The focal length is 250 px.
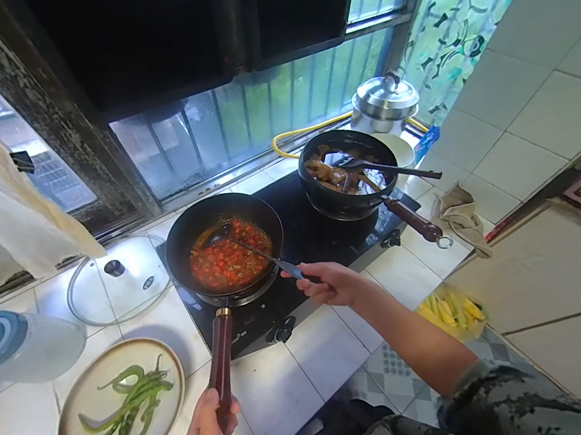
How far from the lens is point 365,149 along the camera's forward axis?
29.95 inches

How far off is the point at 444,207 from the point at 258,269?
24.59 inches

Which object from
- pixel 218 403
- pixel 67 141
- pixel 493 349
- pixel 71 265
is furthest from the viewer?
pixel 493 349

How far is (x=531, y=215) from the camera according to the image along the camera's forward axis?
0.87 m

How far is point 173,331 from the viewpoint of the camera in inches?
24.06

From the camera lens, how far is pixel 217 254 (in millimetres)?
591

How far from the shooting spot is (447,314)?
1162mm

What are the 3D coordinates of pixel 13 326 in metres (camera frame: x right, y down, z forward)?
(-0.513, 0.202, 0.460)

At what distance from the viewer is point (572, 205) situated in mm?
756

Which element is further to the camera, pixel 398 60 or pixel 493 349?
pixel 493 349

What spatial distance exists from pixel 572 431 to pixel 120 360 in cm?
70.1

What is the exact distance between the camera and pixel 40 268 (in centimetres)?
58.5

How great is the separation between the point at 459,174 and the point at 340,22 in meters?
0.59

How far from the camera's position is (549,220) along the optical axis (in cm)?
83.5

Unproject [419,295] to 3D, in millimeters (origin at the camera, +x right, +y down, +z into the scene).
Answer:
(352, 214, 681)

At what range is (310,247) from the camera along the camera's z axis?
2.255 feet

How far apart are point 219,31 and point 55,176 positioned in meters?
0.57

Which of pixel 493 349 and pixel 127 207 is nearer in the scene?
pixel 127 207

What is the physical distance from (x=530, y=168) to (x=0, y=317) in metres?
1.23

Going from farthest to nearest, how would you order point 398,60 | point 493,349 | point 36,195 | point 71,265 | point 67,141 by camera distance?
point 493,349
point 398,60
point 71,265
point 67,141
point 36,195

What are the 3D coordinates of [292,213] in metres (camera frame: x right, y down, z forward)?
(0.006, -0.013, 0.731)

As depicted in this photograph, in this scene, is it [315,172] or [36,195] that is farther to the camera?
[315,172]

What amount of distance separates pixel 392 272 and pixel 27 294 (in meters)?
0.99
